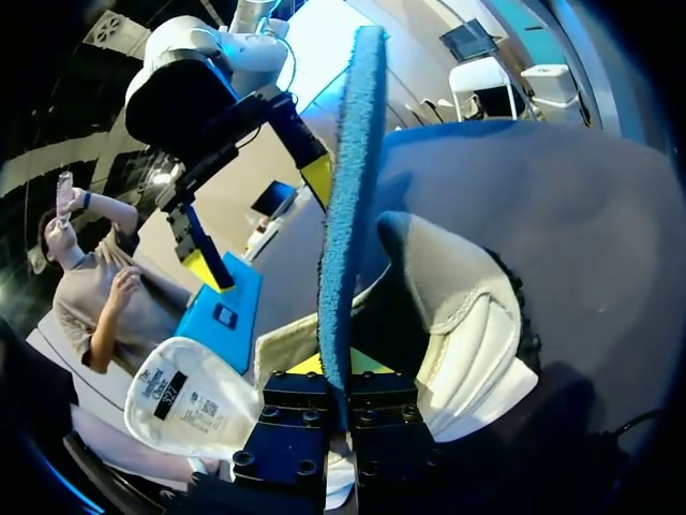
Operator: Could you estimate how far point [491, 170] is from the camera? Use inches.
Robot: 8.8 inches.
Operator: Checking: how far is point [478, 424] from my camera right now? Use inches.
Robot: 3.4 inches.
Operator: Find the depth of point [204, 194]. Use inches.
Robot: 83.6 inches.
Operator: Guess how far point [338, 265] is from the lens. Use inches.
Robot: 2.4 inches.
